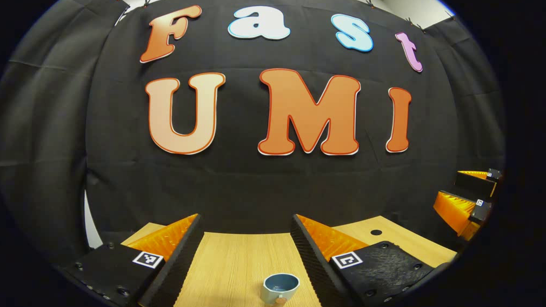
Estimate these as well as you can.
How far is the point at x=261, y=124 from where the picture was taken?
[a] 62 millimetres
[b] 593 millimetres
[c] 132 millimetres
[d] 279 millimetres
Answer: [b]
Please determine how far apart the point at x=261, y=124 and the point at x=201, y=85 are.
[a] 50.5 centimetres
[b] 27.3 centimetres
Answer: [b]
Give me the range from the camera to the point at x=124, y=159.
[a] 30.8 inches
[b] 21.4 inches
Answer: [b]
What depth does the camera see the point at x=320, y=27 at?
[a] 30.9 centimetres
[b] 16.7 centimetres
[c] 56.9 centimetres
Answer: [c]
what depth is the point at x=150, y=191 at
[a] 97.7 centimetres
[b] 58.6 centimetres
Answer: [b]
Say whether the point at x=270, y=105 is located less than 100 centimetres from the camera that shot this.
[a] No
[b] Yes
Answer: [b]
